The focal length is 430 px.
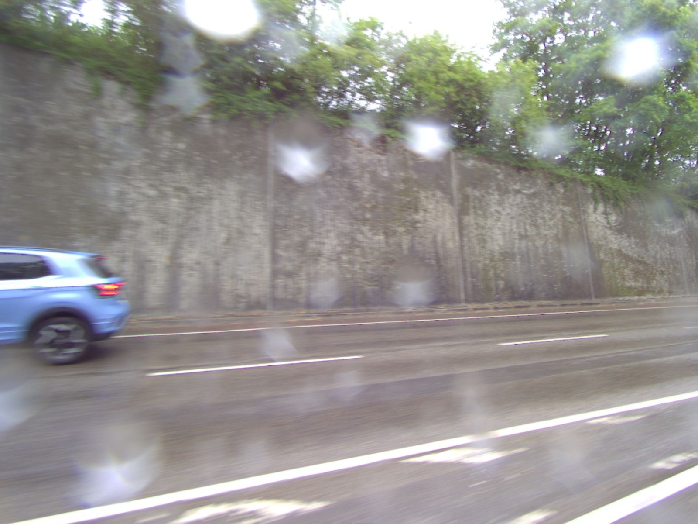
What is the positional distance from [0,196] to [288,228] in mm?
5957

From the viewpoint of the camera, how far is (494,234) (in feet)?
46.6

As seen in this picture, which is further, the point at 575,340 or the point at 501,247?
the point at 501,247

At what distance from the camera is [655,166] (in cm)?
1905

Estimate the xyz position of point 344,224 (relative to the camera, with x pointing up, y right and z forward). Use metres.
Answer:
(1.01, -0.12, 12.05)

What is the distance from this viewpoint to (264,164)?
37.4 ft

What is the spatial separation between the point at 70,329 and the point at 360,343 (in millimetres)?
7240

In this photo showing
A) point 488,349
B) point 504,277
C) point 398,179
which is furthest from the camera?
point 504,277

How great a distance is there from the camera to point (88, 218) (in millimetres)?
9574

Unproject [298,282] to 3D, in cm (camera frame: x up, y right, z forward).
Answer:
(-51, -131, 1120)

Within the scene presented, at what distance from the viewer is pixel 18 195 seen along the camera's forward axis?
9136 mm

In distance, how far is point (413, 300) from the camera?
41.1ft

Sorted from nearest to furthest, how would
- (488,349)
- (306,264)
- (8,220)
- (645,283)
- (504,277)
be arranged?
(488,349) < (8,220) < (306,264) < (504,277) < (645,283)

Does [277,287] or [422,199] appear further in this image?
[422,199]

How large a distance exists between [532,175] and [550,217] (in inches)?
62.7

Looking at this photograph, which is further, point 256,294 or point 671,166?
point 671,166

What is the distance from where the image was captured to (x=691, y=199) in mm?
19342

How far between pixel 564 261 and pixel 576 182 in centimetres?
332

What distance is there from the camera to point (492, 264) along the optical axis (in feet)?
45.8

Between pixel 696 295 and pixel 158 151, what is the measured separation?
20.9 m

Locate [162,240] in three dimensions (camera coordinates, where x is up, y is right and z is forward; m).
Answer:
(0.47, -4.29, 10.09)

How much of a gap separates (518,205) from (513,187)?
2.06 feet

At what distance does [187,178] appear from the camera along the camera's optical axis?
415 inches
